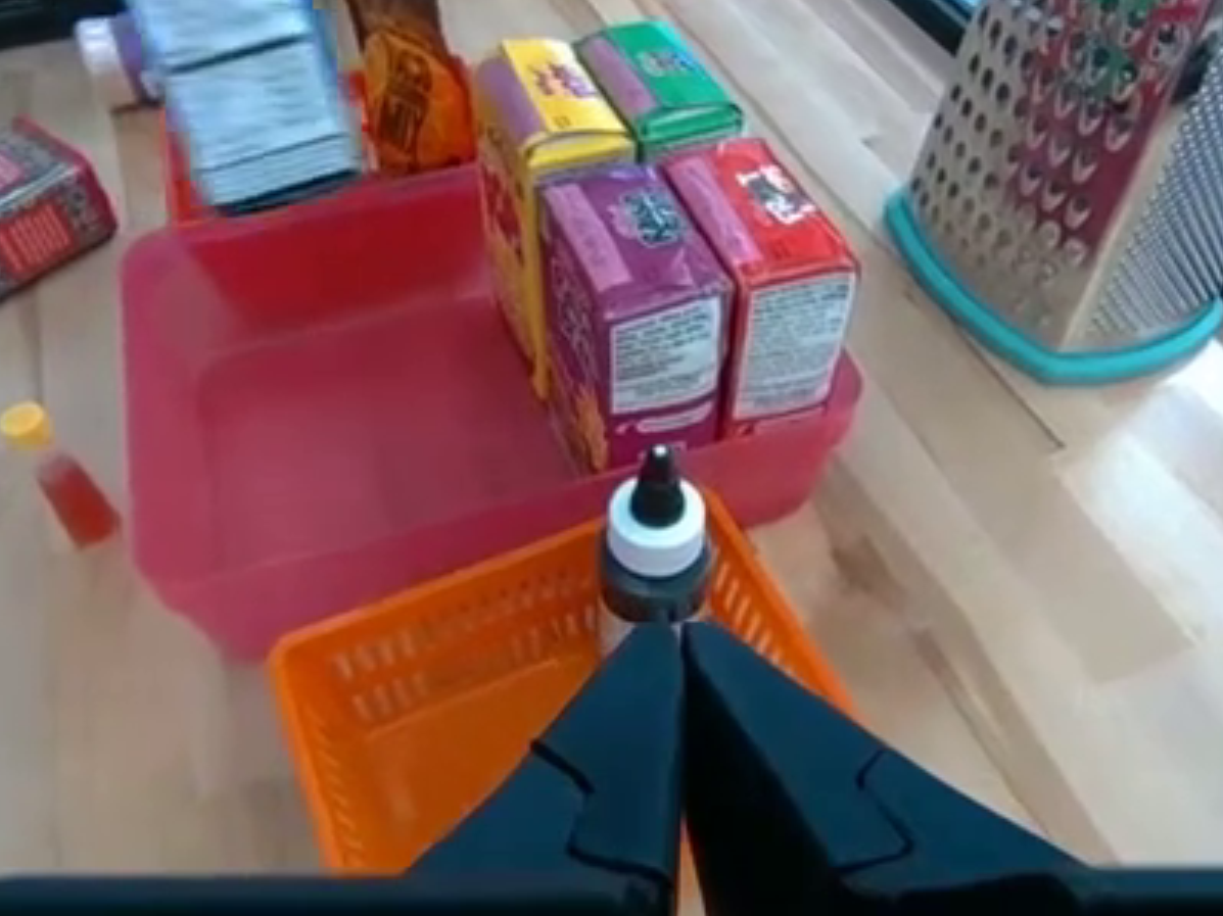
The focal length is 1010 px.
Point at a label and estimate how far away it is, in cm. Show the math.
Pixel: (663, 341)
Endpoints: (611, 358), (718, 352)
Apparent size = sqrt((718 - 611)^2 + (358 - 352)^2) = 107 px
Physical size: about 3.5 cm
Depth = focal length * physical size / apparent size = 1010 * 3.5 / 107 = 33.0 cm
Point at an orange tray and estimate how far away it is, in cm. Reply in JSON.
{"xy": [427, 681], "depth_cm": 34.1}
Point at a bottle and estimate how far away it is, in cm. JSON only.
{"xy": [87, 513], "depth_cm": 39.0}
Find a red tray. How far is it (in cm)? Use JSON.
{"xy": [350, 464], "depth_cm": 42.1}
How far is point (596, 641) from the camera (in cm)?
36.4
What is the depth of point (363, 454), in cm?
42.3
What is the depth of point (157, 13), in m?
0.228
